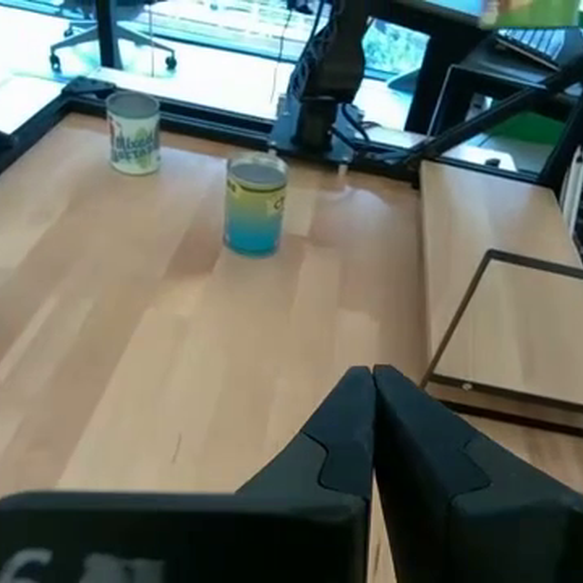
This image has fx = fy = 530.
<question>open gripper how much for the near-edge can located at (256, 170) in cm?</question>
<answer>About 6.3 cm across.</answer>
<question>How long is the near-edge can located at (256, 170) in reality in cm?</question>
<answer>Roughly 11.3 cm.</answer>
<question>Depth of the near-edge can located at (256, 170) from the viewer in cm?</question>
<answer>I'd estimate 55.9 cm.</answer>
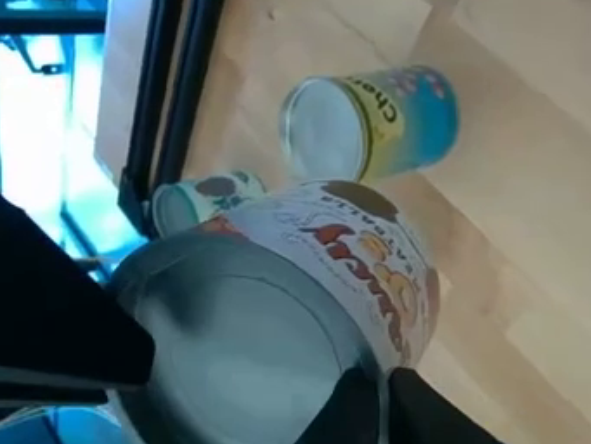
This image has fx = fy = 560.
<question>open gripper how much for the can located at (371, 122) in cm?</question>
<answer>About 6.2 cm across.</answer>
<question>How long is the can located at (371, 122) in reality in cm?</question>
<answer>Roughly 11.6 cm.</answer>
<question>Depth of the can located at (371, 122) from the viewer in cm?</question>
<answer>I'd estimate 31.4 cm.</answer>
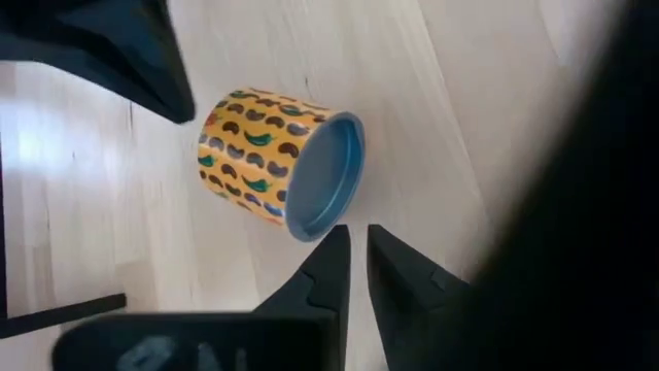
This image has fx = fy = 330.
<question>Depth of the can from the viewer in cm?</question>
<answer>I'd estimate 13.5 cm.</answer>
